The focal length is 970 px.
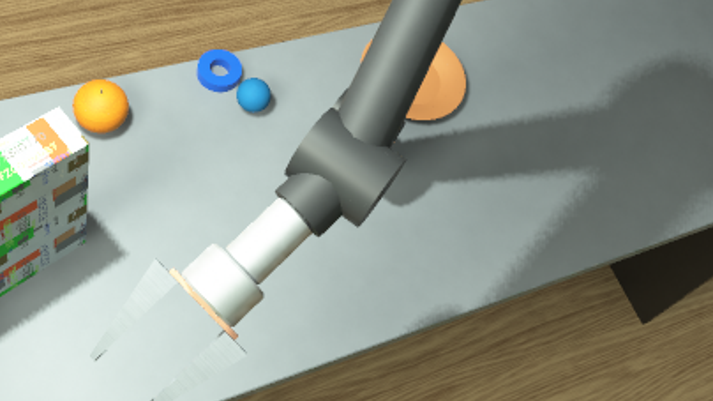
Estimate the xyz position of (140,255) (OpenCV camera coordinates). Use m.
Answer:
(-0.301, 0.074, 1.361)

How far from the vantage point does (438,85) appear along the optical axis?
1.620 m

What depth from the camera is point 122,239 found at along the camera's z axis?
1.365 metres

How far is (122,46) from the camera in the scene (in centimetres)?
243.6

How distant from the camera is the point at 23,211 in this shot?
1.131 meters

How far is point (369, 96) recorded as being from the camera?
0.978 meters

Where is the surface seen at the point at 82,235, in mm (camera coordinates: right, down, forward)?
(-371, 46, 1320)

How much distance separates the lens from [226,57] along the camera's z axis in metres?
1.521

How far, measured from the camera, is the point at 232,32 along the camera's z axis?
2539mm

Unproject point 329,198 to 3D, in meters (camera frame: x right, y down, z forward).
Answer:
(-0.028, -0.003, 0.971)

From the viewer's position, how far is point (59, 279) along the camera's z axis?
1317 mm

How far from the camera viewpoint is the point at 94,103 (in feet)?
4.496
